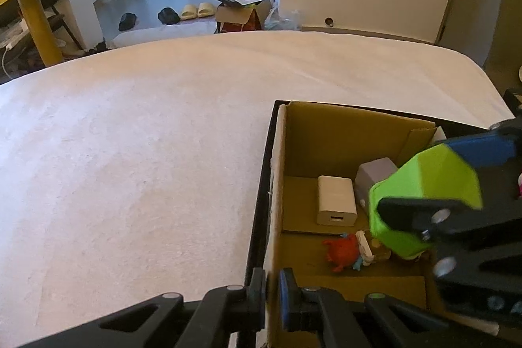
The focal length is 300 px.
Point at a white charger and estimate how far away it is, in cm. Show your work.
Pixel: (337, 201)
Edges: (317, 201), (355, 201)
Size in pixels = 355 − 317 = 38 px
Actual size ≈ 3.7 cm
Depth = focal length × actual size ÷ size in pixels = 300 × 3.7 ÷ 38 = 29.2 cm
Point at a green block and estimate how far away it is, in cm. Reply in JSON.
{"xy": [443, 175], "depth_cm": 13.4}
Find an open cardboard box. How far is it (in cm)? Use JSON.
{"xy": [340, 138], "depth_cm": 27.8}
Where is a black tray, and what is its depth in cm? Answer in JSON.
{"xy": [256, 225], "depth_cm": 27.8}
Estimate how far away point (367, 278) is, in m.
0.257
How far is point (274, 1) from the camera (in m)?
1.303
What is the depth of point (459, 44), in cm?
116.5
